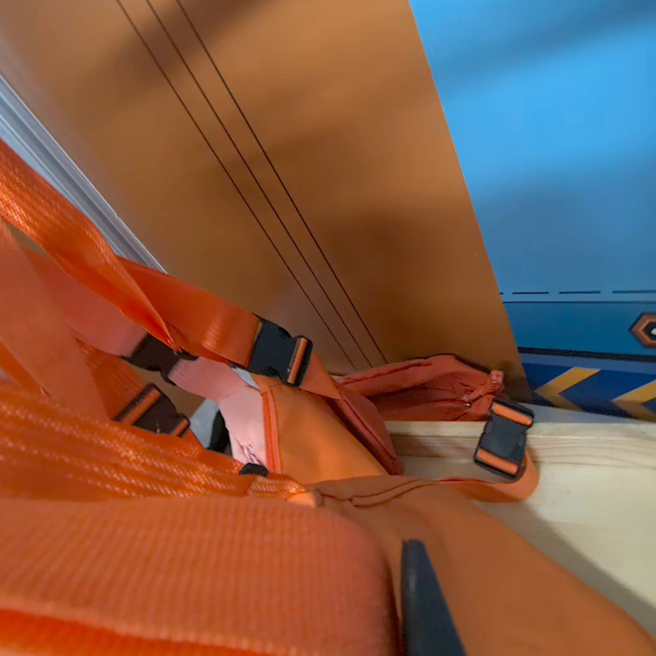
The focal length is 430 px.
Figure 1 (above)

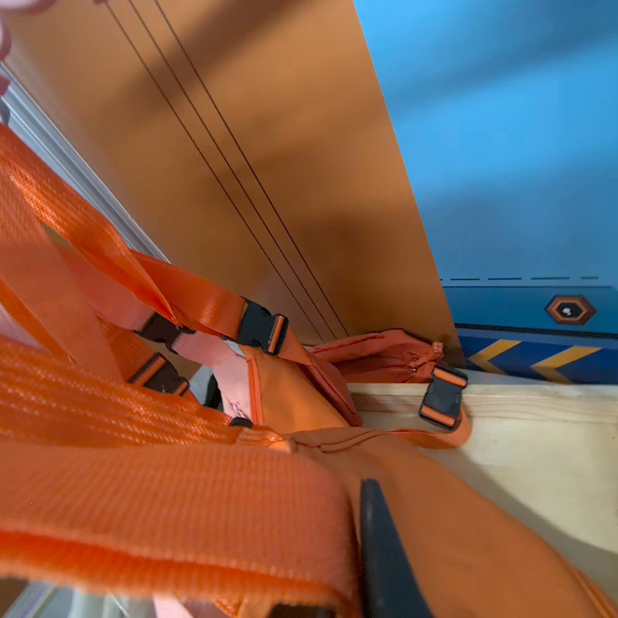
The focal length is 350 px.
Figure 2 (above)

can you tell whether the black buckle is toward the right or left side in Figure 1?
right

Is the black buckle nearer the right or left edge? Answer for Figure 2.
right

